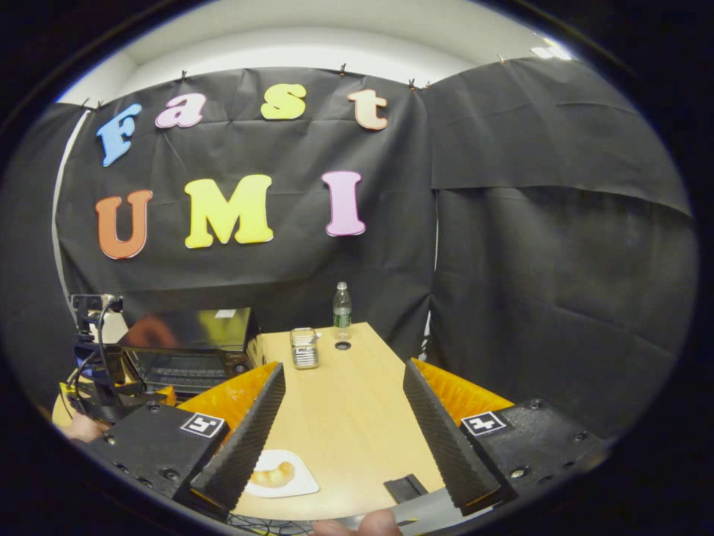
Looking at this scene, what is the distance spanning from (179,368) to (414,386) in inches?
24.93

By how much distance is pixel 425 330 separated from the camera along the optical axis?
46.75 inches

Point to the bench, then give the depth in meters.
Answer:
(340,417), 0.415 meters

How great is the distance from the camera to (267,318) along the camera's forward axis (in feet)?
2.970

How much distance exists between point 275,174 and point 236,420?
0.977 meters

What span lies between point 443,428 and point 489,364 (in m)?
0.950

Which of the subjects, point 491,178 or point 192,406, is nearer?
point 192,406

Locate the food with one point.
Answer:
[275,474]

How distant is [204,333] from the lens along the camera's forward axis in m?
0.436

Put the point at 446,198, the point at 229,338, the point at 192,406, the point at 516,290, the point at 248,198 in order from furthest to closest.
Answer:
the point at 446,198, the point at 248,198, the point at 516,290, the point at 229,338, the point at 192,406

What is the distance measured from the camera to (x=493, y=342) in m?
0.787

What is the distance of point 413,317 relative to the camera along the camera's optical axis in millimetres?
1156

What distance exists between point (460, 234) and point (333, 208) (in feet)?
1.820

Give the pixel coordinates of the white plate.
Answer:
(303, 485)

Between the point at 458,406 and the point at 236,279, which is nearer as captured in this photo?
the point at 458,406

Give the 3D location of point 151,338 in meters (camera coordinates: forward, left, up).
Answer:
(0.361, 0.458, -0.178)

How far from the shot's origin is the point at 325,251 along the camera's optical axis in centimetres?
95.6

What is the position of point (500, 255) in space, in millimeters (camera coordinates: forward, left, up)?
(777, -537, 55)

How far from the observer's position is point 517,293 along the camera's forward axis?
27.82 inches

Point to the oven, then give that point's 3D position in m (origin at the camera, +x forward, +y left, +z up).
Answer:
(191, 349), at (0.359, 0.322, -0.181)

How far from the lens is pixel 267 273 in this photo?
2.918 ft
